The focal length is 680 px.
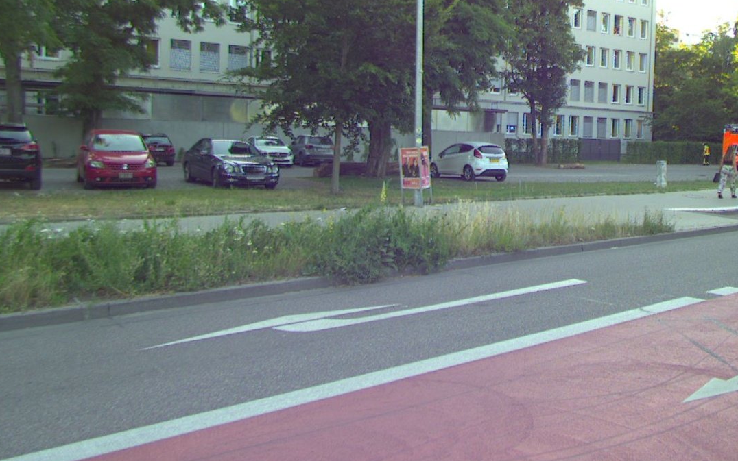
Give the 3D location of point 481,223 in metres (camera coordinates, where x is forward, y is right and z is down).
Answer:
(9.94, 1.67, -0.09)

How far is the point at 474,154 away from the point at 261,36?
35.0 ft

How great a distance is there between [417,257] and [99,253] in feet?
11.7

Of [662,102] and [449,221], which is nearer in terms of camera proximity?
[449,221]

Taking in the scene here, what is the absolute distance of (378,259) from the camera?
8463mm

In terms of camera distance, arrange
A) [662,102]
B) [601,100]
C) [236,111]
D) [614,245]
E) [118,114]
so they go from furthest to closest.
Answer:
1. [662,102]
2. [601,100]
3. [236,111]
4. [118,114]
5. [614,245]

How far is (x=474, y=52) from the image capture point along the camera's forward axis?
2182 centimetres

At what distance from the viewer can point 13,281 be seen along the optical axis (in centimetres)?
685

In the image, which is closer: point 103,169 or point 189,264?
point 189,264

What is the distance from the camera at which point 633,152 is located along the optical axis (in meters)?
50.8

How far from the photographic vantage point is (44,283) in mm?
6922

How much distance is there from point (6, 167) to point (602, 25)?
180 feet

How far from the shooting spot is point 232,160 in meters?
20.0

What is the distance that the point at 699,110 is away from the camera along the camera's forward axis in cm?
5824

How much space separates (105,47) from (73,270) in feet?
91.0

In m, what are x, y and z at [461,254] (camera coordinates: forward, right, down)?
(9.23, 1.27, 0.32)

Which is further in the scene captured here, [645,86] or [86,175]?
[645,86]

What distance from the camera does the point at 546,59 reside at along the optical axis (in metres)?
40.1

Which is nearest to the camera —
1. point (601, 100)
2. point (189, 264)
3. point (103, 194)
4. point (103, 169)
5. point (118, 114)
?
point (189, 264)

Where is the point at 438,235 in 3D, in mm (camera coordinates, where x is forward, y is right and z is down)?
(9074, 942, 66)

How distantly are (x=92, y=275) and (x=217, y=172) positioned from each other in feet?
42.7

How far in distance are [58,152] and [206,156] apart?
53.3 ft

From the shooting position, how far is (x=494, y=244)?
974 cm
